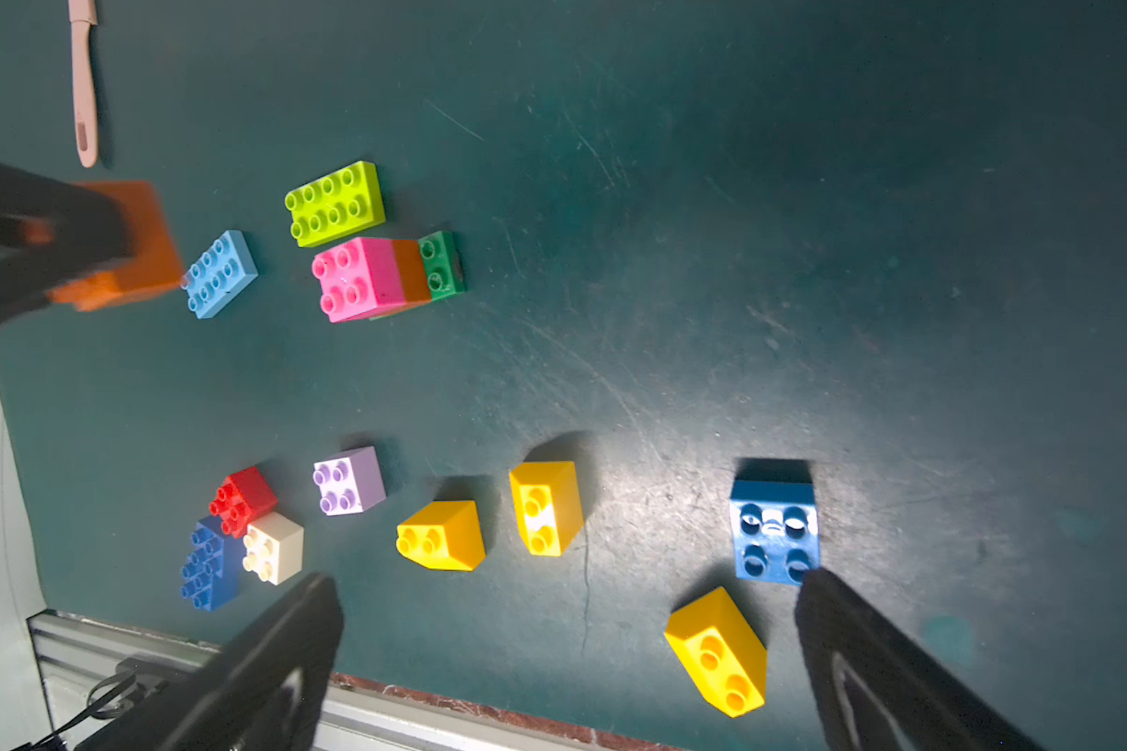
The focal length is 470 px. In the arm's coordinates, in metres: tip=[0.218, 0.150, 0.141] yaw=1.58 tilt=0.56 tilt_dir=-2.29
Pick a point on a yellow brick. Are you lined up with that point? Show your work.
Yellow brick: pixel (714, 642)
Spot straight below the gripper: (684, 427)
Gap right in the picture: about 0.019 m
Gap up in the picture: about -0.074 m
Picture right, in the arm's axes = (cos(yaw), sin(yaw)) = (cos(1.58), sin(1.58)) = (-0.009, 1.000)
Picture up, in the arm's axes = (-sin(yaw), cos(yaw)) = (-1.000, -0.009)
Move = gap right * picture right + gap up * picture up = 0.019 * (-0.009, 1.000) + (-0.074) * (-1.000, -0.009) = (0.074, 0.020) m
Goal = tip + move = (0.218, 0.150) + (0.074, 0.020) = (0.292, 0.170) m
Length of the move = sqrt(0.074^2 + 0.020^2) = 0.077 m
Lined up (within 0.02 m)? 0.077 >= 0.02, so no
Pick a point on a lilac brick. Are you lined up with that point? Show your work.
Lilac brick: pixel (348, 480)
Spot straight below the gripper: (684, 427)
Gap right in the picture: about -0.190 m
Gap up in the picture: about -0.048 m
Picture right, in the arm's axes = (cos(yaw), sin(yaw)) = (cos(1.58), sin(1.58)) = (-0.009, 1.000)
Picture up, in the arm's axes = (-sin(yaw), cos(yaw)) = (-1.000, -0.009)
Move = gap right * picture right + gap up * picture up = -0.190 * (-0.009, 1.000) + (-0.048) * (-1.000, -0.009) = (0.050, -0.190) m
Goal = tip + move = (0.218, 0.150) + (0.050, -0.190) = (0.268, -0.040) m
Length of the move = sqrt(0.050^2 + (-0.190)^2) = 0.196 m
Lined up (within 0.02 m)? 0.196 >= 0.02, so no
